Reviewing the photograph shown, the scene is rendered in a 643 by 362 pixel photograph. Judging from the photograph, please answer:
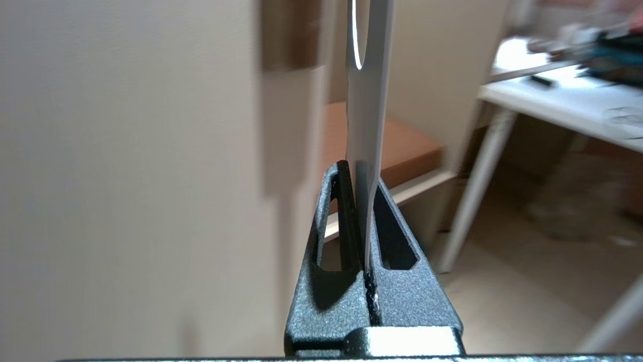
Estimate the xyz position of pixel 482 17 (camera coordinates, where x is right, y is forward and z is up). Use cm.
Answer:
(41.1, 83.5, 44.0)

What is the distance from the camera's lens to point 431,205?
3.798 ft

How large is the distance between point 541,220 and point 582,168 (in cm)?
28.8

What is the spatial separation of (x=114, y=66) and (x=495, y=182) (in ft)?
6.251

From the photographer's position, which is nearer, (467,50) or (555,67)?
(467,50)

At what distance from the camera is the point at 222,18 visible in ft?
0.981

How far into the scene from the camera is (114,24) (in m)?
0.249

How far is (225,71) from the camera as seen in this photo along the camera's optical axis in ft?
1.065

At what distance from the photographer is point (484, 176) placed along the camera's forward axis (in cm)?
101.0

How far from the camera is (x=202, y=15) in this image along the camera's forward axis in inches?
11.31

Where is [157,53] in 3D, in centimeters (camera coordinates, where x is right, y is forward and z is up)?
(-14.3, 27.8, 11.5)

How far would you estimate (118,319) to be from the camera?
381mm

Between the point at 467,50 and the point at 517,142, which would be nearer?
the point at 467,50

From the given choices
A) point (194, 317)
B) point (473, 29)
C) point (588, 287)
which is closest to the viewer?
point (194, 317)

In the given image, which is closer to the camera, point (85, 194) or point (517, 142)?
point (85, 194)

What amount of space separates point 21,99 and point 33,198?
0.277 ft

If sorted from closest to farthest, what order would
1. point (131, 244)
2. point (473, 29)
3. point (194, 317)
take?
point (131, 244) → point (194, 317) → point (473, 29)

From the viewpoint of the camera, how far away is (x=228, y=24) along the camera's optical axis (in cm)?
30.5

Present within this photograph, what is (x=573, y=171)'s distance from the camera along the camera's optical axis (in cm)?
144.0

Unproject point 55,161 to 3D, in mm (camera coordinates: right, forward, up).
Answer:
(-223, 266, 21)

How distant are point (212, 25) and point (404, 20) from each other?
87.9 cm

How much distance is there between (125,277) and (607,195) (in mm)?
1711

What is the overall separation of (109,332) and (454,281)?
1147mm
